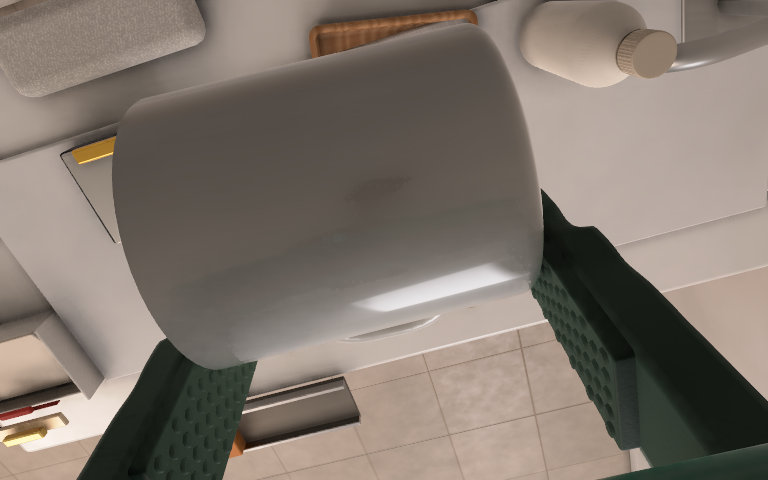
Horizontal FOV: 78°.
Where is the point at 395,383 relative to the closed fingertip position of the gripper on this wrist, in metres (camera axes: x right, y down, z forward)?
(0.047, 0.552, 1.700)

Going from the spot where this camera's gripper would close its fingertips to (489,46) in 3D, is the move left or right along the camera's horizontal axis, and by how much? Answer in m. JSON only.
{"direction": "right", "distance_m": 0.021}

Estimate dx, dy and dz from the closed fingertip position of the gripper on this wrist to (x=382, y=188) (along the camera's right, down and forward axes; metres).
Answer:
(0.002, -0.012, -0.064)

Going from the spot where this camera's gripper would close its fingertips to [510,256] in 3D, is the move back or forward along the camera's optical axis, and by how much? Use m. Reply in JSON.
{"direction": "back", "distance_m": 0.058}

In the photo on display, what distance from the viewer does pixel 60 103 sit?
54.3 cm

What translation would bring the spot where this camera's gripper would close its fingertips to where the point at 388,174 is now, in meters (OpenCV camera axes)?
(0.003, -0.014, -0.064)

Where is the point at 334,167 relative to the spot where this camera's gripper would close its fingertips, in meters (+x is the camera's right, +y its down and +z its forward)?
(-0.006, -0.015, -0.064)

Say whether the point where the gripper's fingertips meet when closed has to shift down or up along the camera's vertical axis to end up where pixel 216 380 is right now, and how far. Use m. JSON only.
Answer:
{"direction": "down", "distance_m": 0.029}

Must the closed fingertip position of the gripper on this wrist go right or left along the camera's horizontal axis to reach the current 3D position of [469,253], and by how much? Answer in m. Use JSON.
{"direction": "right", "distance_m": 0.018}

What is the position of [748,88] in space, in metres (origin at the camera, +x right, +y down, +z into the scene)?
(0.424, -0.176, 0.555)

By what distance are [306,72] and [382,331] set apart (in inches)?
3.65

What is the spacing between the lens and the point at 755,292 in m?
0.924

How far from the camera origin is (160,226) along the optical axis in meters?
0.084

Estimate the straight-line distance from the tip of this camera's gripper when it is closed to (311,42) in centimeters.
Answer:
42.5

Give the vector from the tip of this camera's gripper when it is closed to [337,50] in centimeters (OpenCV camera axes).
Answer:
(-4.9, -21.1, 37.7)

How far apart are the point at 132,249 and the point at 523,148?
0.070m

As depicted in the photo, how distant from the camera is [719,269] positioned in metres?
0.676

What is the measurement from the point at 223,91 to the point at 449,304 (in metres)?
0.062

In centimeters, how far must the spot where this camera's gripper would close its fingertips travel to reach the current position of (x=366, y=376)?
175.8

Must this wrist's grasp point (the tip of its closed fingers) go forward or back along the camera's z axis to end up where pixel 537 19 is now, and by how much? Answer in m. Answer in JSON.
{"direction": "forward", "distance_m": 0.331}
